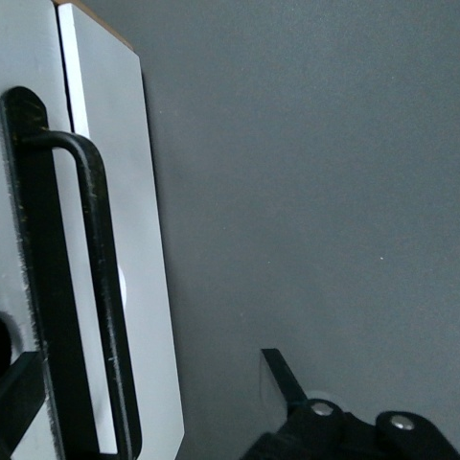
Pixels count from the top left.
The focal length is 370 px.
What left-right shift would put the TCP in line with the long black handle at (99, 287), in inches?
0.9 to the left
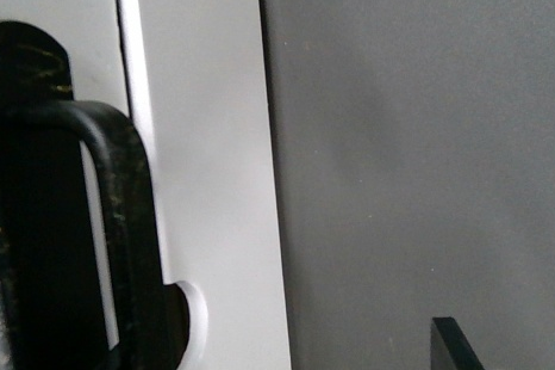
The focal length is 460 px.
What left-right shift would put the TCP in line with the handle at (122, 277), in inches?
1.7 to the left
